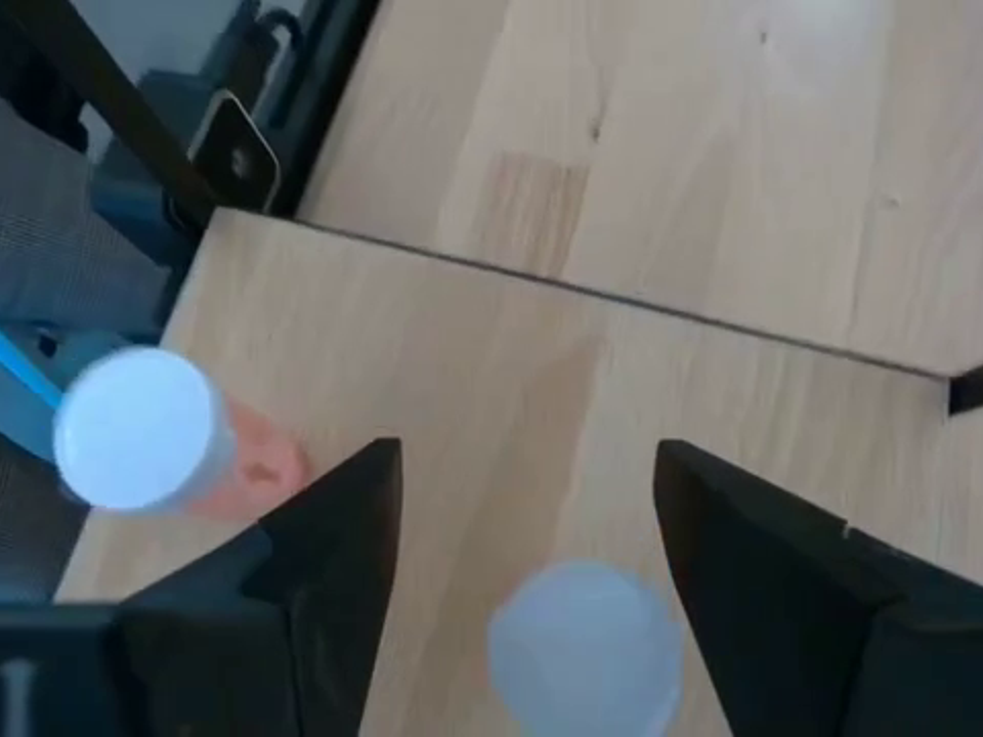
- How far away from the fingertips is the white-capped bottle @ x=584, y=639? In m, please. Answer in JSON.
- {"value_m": 0.027}
